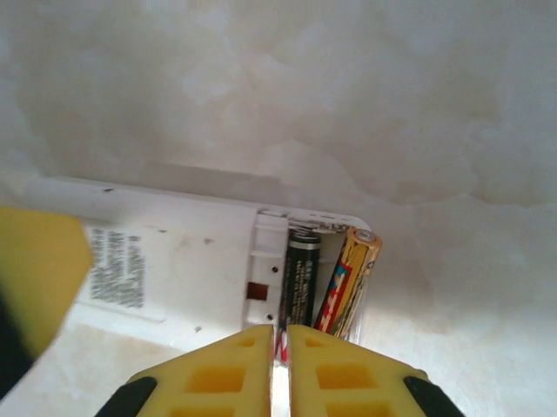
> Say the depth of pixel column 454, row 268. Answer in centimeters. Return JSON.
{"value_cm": 10.6}
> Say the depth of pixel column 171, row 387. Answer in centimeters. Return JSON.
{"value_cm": 6.1}
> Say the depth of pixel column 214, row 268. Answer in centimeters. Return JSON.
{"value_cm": 10.8}
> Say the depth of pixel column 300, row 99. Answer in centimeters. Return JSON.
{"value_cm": 11.3}
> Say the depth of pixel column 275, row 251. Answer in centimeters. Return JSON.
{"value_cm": 10.6}
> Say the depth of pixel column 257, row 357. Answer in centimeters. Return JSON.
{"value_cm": 7.1}
